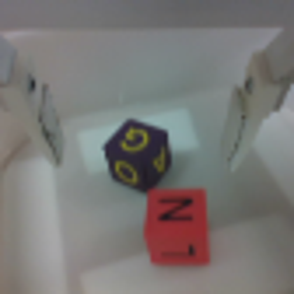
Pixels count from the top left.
Tell me if the pink block is wider than 20 mm. Yes or no? -> Yes
hey which is further back, the dark purple cube or the pink block -> dark purple cube
